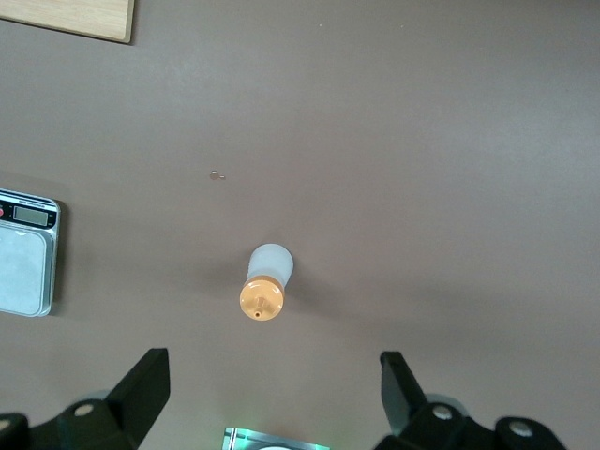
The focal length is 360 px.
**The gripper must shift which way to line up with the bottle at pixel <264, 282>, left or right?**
left

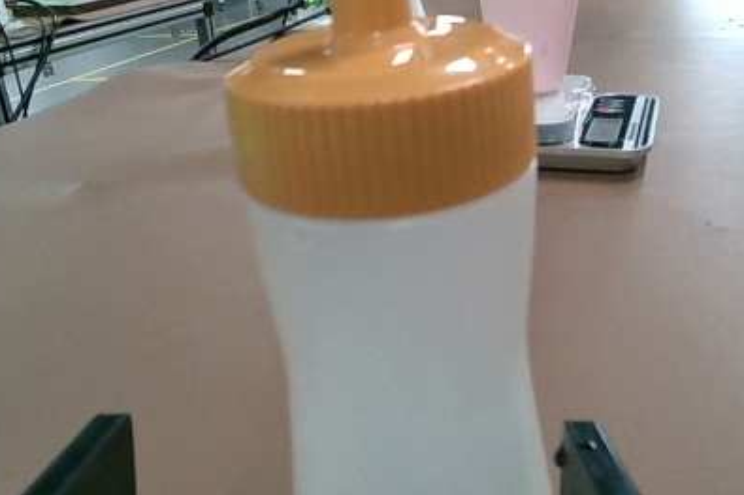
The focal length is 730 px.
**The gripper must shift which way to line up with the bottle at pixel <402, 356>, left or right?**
right

